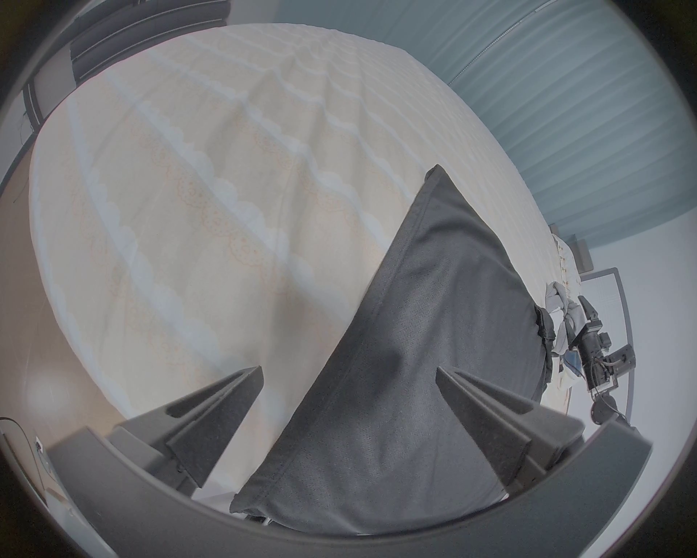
Along the viewing direction, how far away is the point at (458, 290) (m)? 0.185 m
From the camera, how far is the point at (500, 209) (m)? 0.337 m
Compare the depth of the point at (251, 326) and the point at (435, 338). Which is farther? The point at (435, 338)
Say which is more distant from the camera: the point at (512, 299) or the point at (331, 311). The point at (512, 299)
